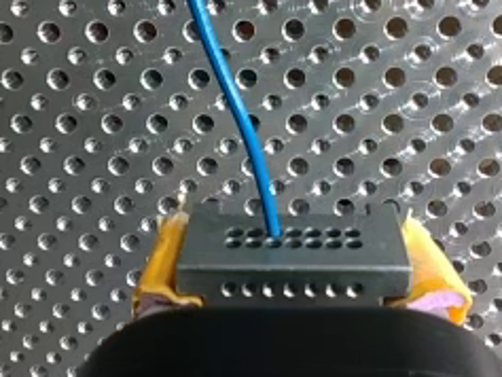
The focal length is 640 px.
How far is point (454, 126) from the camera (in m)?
0.263
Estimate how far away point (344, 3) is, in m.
0.246
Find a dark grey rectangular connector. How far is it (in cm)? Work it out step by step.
Location: (335, 263)
Opposite edges: (181, 254), (407, 257)
Apparent size = √((407 - 181)² + (257 - 254)²) = 226 px
Real size ≈ 4.1 cm
Depth = focal length × real size / apparent size = 640 × 4.1 / 226 = 11.6 cm
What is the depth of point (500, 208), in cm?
27.6
